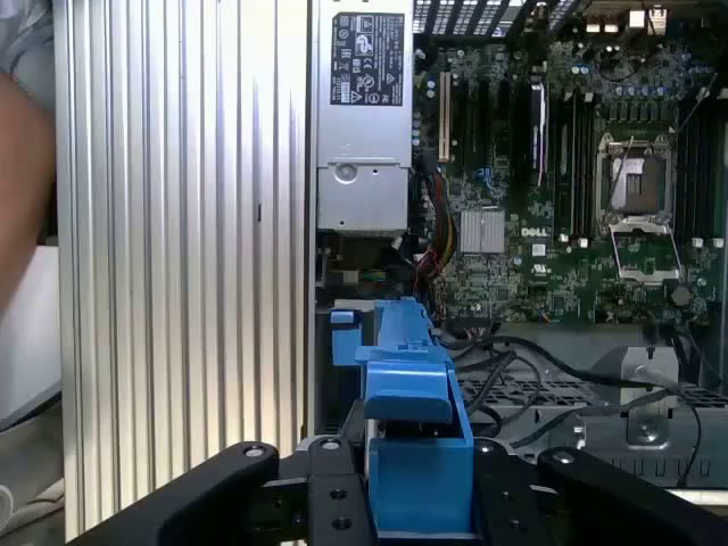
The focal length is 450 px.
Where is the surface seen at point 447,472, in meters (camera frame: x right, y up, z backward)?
(0.019, -0.042, -0.098)

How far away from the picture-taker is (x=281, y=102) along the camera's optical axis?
0.47 m

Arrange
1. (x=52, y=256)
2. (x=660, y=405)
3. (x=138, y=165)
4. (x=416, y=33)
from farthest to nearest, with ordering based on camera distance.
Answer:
1. (x=52, y=256)
2. (x=138, y=165)
3. (x=416, y=33)
4. (x=660, y=405)

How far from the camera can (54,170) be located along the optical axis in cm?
51.3

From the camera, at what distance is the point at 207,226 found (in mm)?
474

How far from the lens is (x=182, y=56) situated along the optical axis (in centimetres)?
46.9

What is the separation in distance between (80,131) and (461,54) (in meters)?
0.40

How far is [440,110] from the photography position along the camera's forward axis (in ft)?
1.44

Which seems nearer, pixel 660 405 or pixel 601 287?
pixel 660 405

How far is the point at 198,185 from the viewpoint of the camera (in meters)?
0.47

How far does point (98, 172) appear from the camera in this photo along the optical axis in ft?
1.54

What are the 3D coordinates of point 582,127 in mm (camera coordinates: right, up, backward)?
(217, 150, -442)

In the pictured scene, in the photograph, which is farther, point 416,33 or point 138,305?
point 138,305

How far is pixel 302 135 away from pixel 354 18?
177mm

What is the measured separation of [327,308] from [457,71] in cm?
28.0

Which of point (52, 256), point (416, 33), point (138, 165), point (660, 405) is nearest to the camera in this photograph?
point (660, 405)

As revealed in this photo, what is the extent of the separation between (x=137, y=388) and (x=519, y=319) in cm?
40.7

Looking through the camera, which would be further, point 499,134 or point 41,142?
point 41,142

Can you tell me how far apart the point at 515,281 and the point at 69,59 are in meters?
0.52

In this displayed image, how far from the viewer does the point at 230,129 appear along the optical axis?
47.2 centimetres

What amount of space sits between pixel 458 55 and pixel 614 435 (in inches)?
14.97

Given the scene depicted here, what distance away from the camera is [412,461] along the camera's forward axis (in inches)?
3.91

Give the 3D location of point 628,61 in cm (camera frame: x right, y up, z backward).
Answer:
(26.5, 21.7, -44.5)
